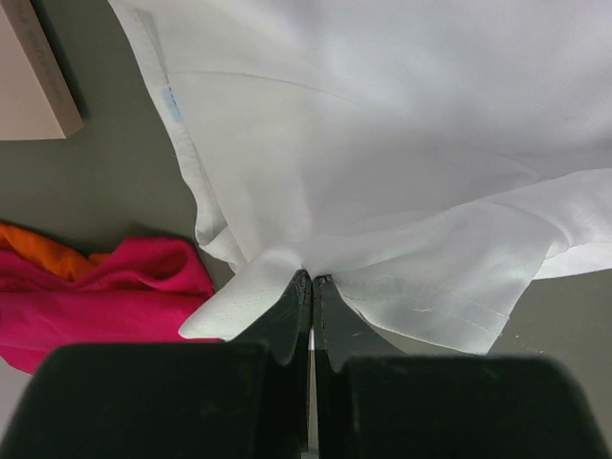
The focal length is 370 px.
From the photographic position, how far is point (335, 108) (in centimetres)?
18.4

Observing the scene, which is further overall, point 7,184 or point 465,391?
point 7,184

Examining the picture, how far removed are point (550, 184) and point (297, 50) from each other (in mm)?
135

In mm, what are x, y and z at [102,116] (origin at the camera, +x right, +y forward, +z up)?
(-127, 226, 70)

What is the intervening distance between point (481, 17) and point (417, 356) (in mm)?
158

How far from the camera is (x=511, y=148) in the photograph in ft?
0.566

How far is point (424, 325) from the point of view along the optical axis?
18.2 cm

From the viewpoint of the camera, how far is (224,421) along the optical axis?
0.099 feet

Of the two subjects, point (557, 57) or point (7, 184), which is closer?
point (557, 57)

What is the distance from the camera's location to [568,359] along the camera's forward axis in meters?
0.243

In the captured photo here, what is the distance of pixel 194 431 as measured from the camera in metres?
0.030

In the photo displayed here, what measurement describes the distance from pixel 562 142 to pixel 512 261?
0.193 feet

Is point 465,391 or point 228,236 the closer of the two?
point 465,391

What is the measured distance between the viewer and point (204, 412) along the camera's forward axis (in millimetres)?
31

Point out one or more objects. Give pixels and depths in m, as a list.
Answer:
- orange cloth (38, 251): 0.303 m
- small blue neck label (173, 104): 0.208 m

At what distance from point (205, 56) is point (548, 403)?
0.651ft

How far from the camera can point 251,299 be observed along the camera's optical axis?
0.162 meters

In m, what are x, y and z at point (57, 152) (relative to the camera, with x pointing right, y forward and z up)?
(-0.175, 0.255, 0.054)
